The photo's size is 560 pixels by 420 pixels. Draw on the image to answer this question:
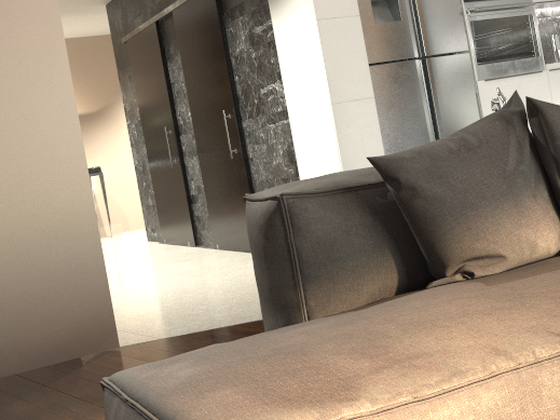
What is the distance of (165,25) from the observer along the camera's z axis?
321 inches

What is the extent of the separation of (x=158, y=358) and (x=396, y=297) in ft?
6.69

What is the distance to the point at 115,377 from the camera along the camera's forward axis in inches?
77.2

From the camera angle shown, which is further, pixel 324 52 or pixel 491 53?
pixel 491 53

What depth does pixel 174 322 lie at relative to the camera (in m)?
4.79

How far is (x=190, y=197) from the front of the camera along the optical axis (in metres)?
8.42

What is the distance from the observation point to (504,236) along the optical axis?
212 centimetres

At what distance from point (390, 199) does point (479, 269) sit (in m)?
0.29

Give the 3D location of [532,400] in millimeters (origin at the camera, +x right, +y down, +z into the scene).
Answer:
(404, 302, 1533)

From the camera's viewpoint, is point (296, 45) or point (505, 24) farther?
point (505, 24)

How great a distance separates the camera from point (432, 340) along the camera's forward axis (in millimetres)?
1665

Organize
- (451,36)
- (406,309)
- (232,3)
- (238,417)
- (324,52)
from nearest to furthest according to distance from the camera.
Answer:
(238,417), (406,309), (324,52), (451,36), (232,3)

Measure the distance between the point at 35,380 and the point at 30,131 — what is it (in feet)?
3.55

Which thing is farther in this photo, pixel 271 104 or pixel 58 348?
pixel 271 104

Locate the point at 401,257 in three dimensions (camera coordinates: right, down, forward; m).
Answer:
(0.29, 0.11, 2.23)

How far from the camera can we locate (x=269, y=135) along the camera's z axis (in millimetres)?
6538

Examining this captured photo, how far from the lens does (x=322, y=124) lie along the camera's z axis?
5776 mm

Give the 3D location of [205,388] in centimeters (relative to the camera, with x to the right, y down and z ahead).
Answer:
(-13, 30, 166)

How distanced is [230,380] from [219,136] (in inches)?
226

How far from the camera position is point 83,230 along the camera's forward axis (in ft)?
14.2

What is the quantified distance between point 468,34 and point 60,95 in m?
3.04

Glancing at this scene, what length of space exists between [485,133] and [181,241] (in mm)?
6675

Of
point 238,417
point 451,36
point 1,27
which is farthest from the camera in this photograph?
point 451,36
